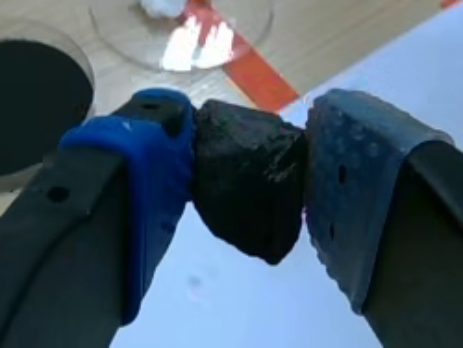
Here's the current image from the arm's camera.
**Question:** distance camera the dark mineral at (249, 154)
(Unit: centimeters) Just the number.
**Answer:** 14.3

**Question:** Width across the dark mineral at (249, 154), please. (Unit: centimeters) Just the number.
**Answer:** 2.2

